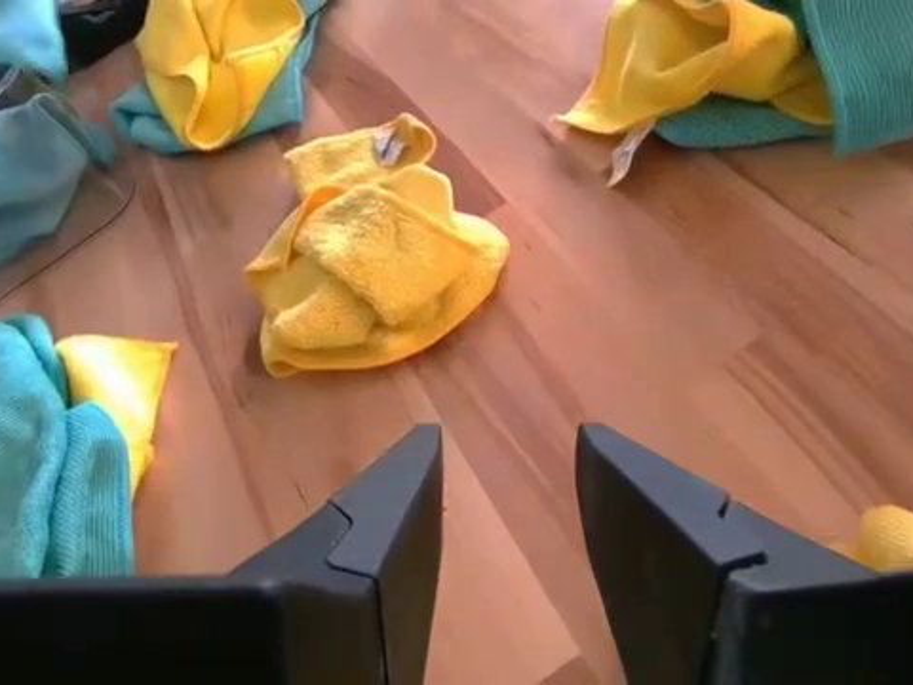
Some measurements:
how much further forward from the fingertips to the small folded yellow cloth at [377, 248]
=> The small folded yellow cloth is 17.9 cm ahead.
